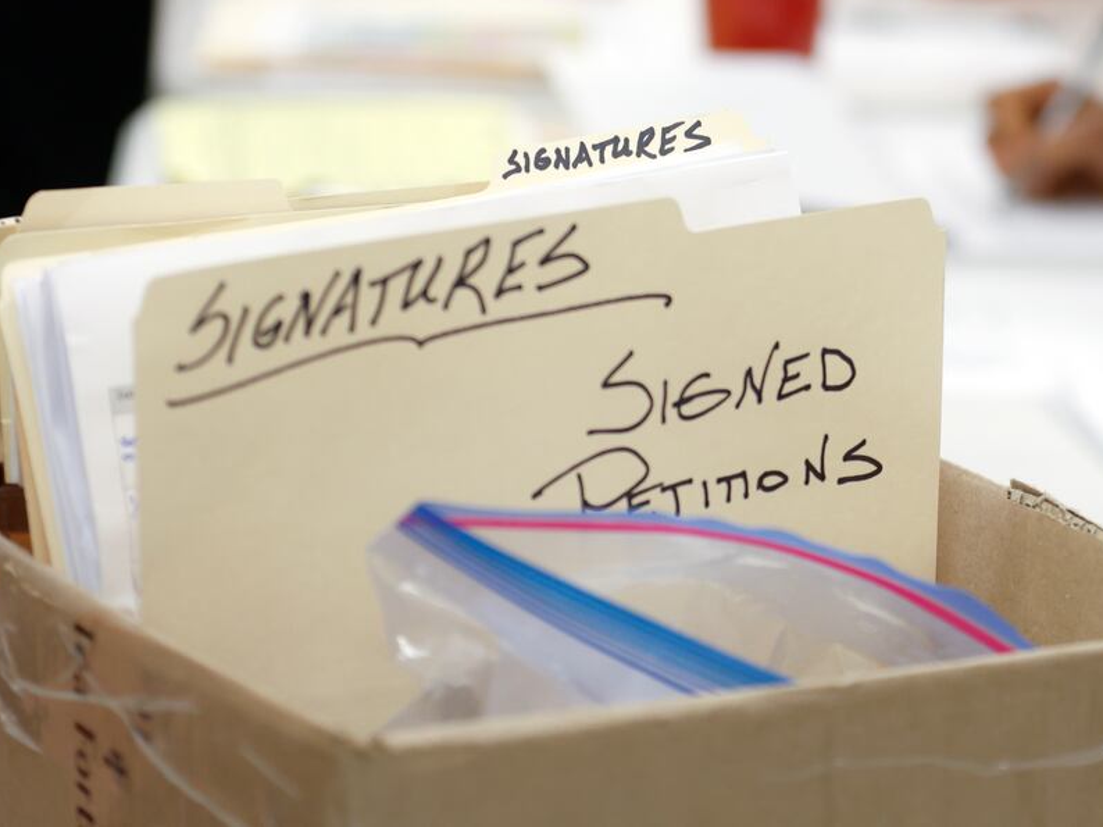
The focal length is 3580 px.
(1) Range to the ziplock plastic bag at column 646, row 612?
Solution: 1.113 m
